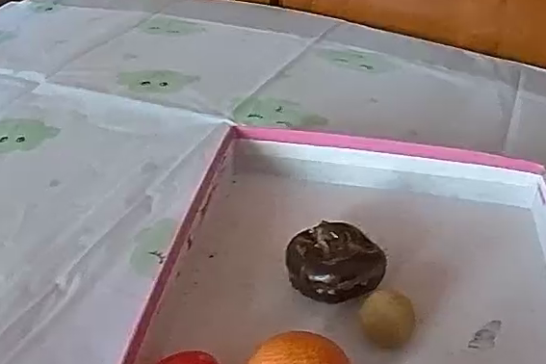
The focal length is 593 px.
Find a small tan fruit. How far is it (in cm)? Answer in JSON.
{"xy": [387, 319], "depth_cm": 24.3}
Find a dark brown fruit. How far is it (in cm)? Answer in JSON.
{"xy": [336, 263], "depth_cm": 25.8}
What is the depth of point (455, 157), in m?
0.33
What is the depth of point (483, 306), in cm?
27.5
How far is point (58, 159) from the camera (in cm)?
36.1
